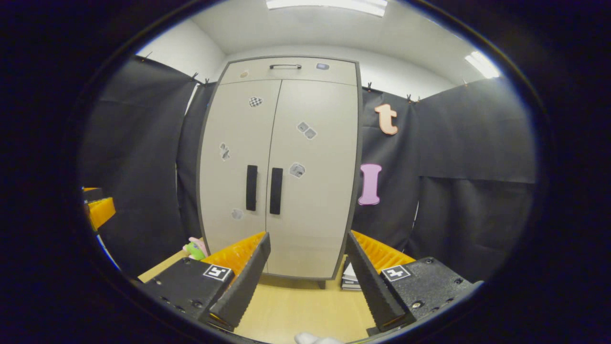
### Camera-to-spot at (431, 172) range (cm)?
83.7 centimeters

### Pick the farther one: the spot at (238, 90) or the spot at (213, 262).
the spot at (238, 90)

### Tell me the distance from the viewpoint to the beige double-door shoe cabinet near (315, 110). Give it in cm.
42.5 centimeters

### From the camera, how far is the spot at (379, 213) (cm)?
99.1 centimeters

### Would you say the spot at (426, 192) or the spot at (261, 115) is farther from the camera?
the spot at (426, 192)

### How far from the camera would you say the spot at (408, 233) is (cm)?
98.0 centimeters

### Could you work out the distance between the beige double-door shoe cabinet near (315, 110) and the spot at (213, 262) (cm)?
46.5 centimeters

